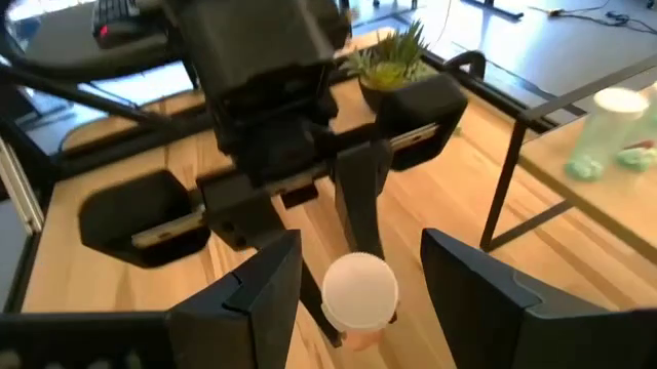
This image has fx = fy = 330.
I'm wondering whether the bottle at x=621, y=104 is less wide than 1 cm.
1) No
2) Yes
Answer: 1
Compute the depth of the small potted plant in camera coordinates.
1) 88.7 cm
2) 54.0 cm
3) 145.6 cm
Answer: 2
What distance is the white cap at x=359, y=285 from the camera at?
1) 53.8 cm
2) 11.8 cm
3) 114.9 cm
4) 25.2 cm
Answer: 2
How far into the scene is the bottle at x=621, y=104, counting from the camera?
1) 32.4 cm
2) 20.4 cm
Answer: 2
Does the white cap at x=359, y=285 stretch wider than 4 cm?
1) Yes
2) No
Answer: 2
